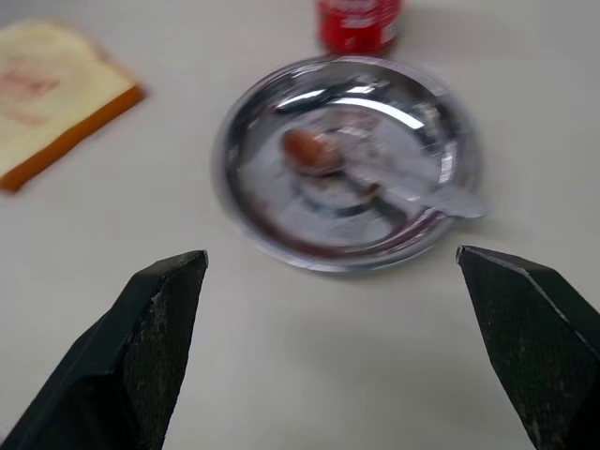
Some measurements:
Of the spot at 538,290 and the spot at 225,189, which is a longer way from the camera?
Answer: The spot at 225,189.
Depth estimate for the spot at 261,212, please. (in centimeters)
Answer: 19.6 centimeters.
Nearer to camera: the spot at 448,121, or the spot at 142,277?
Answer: The spot at 142,277.
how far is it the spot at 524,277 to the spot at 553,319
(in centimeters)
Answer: 1.1 centimeters.
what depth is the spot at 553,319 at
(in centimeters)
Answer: 6.4 centimeters.
